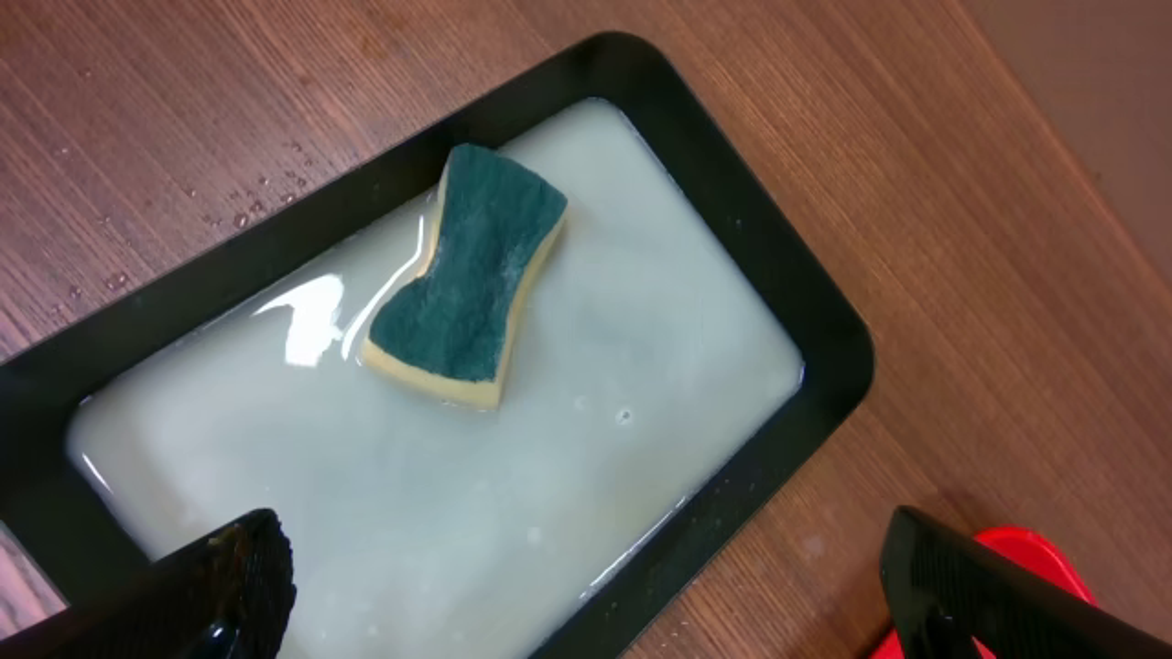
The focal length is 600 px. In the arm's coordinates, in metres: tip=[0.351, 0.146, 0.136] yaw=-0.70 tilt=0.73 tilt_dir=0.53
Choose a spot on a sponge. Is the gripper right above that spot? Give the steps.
Sponge: pixel (436, 345)
Where the gripper would land: (476, 495)
Error right in the image ~ -0.020 m
Error up in the image ~ 0.053 m
Image right, in the arm's axes = (cos(yaw), sin(yaw)) = (cos(-0.70), sin(-0.70)) = (0.765, -0.644)
Image up, in the arm's axes = (-sin(yaw), cos(yaw)) = (0.644, 0.765)
Move = error right * image right + error up * image up = -0.020 * (0.765, -0.644) + 0.053 * (0.644, 0.765) = (0.019, 0.053) m
New position = tip + move = (0.351, 0.146) + (0.019, 0.053) = (0.370, 0.199) m
Distance to move = sqrt(0.019**2 + 0.053**2) = 0.056 m
Lined up (within 0.02 m)? 0.056 >= 0.02, so no
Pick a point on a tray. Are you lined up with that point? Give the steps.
Tray: pixel (612, 70)
Where the gripper would land: (476, 495)
Error right in the image ~ 0.051 m
Error up in the image ~ 0.185 m
Image right, in the arm's axes = (cos(yaw), sin(yaw)) = (cos(-0.70), sin(-0.70)) = (0.765, -0.644)
Image up, in the arm's axes = (-sin(yaw), cos(yaw)) = (0.644, 0.765)
Move = error right * image right + error up * image up = 0.051 * (0.765, -0.644) + 0.185 * (0.644, 0.765) = (0.158, 0.109) m
New position = tip + move = (0.351, 0.146) + (0.158, 0.109) = (0.509, 0.255) m
Distance to move = sqrt(0.158**2 + 0.109**2) = 0.192 m
Lined up (within 0.02 m)? 0.192 >= 0.02, so no
